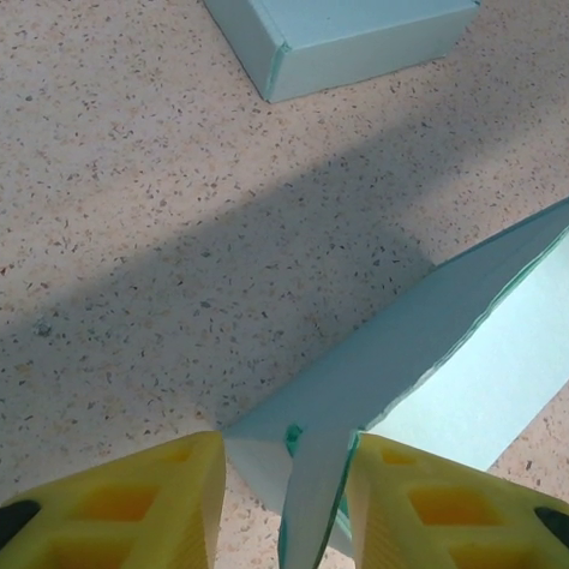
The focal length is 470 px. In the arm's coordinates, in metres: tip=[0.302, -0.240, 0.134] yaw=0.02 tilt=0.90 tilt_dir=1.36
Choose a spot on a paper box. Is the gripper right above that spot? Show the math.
Paper box: at (299, 46)
Where the gripper would land: (211, 468)
Error right in the image ≈ 0.028 m
Error up in the image ≈ 0.206 m
Image right, in the arm's axes = (cos(yaw), sin(yaw)) = (cos(0.02), sin(0.02)) = (1.000, 0.020)
Image up, in the arm's axes = (-sin(yaw), cos(yaw)) = (-0.020, 1.000)
Move = error right · image right + error up · image up = 0.028 · (1.000, 0.020) + 0.206 · (-0.020, 1.000) = (0.024, 0.207) m
Goal = tip + move = (0.302, -0.240) + (0.024, 0.207) = (0.326, -0.033) m
Length of the move = √(0.024² + 0.207²) = 0.208 m
Lined up (within 0.02 m)? 0.208 ≥ 0.02, so no
